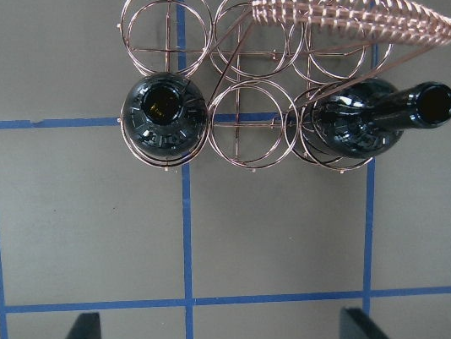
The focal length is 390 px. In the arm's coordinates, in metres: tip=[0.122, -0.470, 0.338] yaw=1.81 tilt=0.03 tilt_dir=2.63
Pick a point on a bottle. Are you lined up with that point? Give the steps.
Bottle: at (165, 114)
Where the gripper would land: (193, 201)
Offset right in the picture ≈ -0.023 m
Offset up in the picture ≈ 0.090 m
Picture right, in the arm's axes = (cos(yaw), sin(yaw)) = (cos(1.81), sin(1.81)) = (-0.237, 0.972)
Picture up, in the arm's axes = (-sin(yaw), cos(yaw)) = (-0.972, -0.237)
Move = offset right * picture right + offset up * picture up = -0.023 * (-0.237, 0.972) + 0.090 * (-0.972, -0.237) = (-0.082, -0.044) m
Target = tip + move = (0.122, -0.470) + (-0.082, -0.044) = (0.040, -0.514) m
Distance to move = sqrt((-0.082)^2 + (-0.044)^2) = 0.093 m
Lined up (within 0.02 m)? 0.093 >= 0.02, so no
